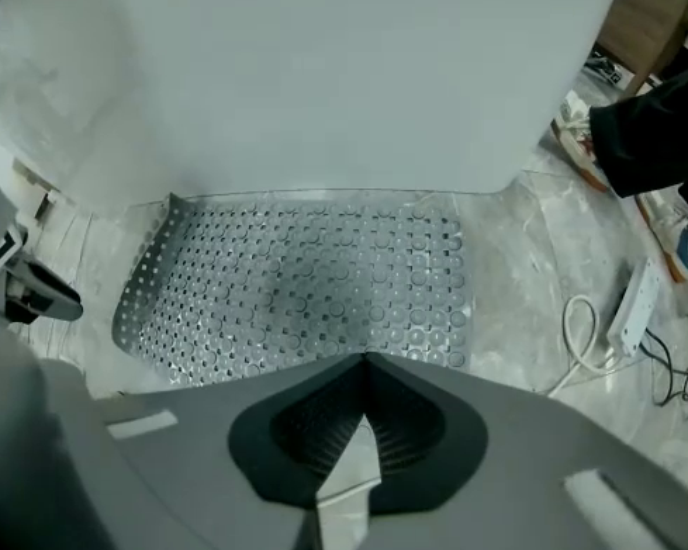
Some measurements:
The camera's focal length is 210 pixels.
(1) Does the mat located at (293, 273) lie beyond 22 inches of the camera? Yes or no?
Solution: No
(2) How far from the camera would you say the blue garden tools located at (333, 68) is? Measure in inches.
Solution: I'd need a view that shows the blue garden tools, and this one doesn't.
